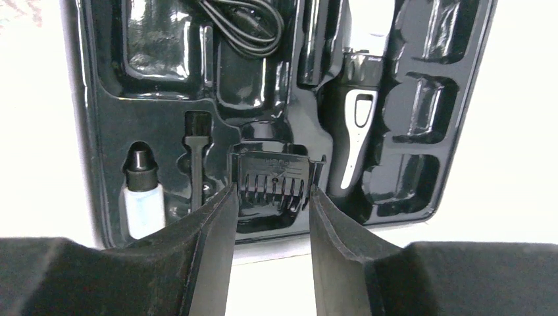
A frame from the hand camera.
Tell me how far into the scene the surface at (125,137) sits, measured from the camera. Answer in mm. About 149 millimetres.
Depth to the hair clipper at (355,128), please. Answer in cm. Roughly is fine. I'd say 20 centimetres.
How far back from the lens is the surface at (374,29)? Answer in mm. The surface at (374,29) sits about 183 millimetres away.
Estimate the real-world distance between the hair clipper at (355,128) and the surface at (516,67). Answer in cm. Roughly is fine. About 24 centimetres apart.
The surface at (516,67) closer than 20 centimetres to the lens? Nope
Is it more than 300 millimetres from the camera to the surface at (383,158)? Nope
